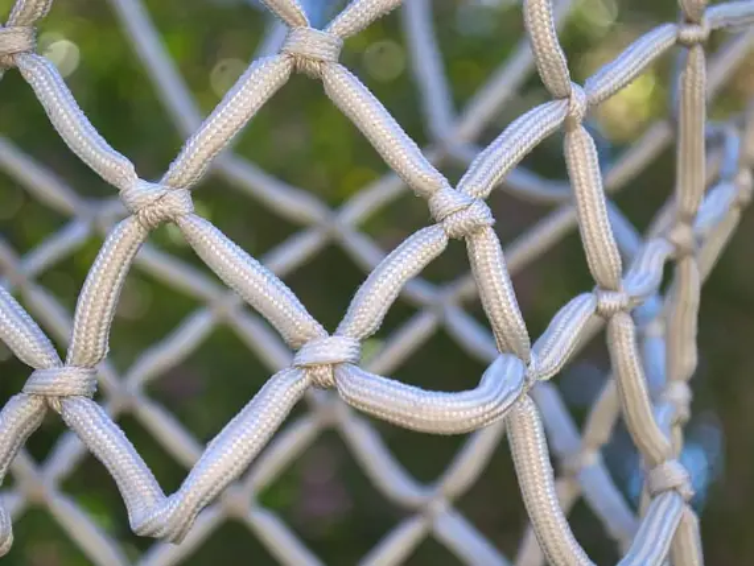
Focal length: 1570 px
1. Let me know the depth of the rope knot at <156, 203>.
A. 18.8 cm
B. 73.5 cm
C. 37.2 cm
C. 37.2 cm
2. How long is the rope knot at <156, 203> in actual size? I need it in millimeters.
17 mm
